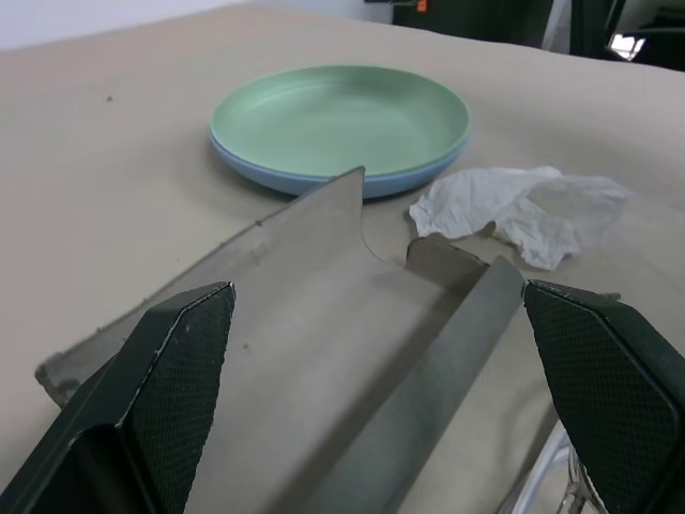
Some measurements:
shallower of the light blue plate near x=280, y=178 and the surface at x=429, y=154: The light blue plate near x=280, y=178.
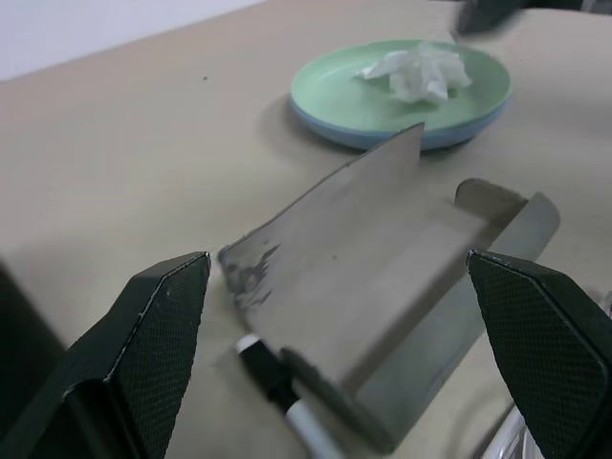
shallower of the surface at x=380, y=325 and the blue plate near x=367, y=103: The surface at x=380, y=325.
